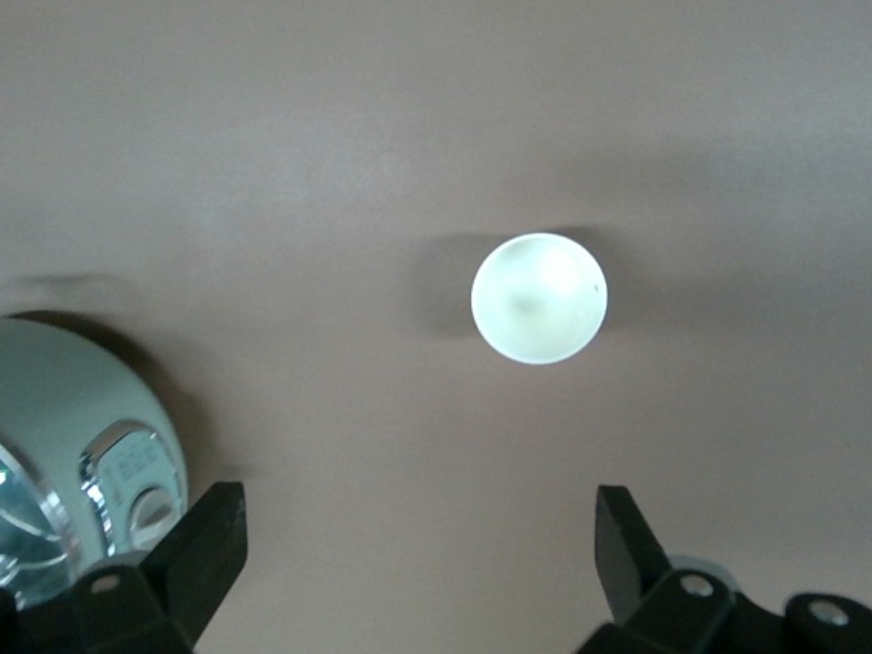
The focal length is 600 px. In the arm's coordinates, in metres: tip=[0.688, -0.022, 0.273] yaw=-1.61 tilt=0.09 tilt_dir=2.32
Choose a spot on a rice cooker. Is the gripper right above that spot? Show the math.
Rice cooker: pixel (54, 424)
Spot straight below the gripper: (467, 321)
Gap right in the image ≈ -0.242 m
Gap up in the image ≈ -0.041 m
Image right, in the arm's axes = (cos(yaw), sin(yaw)) = (cos(-1.61), sin(-1.61)) = (-0.039, -0.999)
Image up, in the arm's axes = (-sin(yaw), cos(yaw)) = (0.999, -0.039)
Move = gap right × image right + gap up × image up = -0.242 × (-0.039, -0.999) + (-0.041) × (0.999, -0.039) = (-0.032, 0.243) m
Goal = tip + move = (0.688, -0.022) + (-0.032, 0.243) = (0.656, 0.221) m
Length of the move = √((-0.032)² + 0.243²) = 0.245 m
Lined up (within 0.02 m)? 0.245 ≥ 0.02, so no
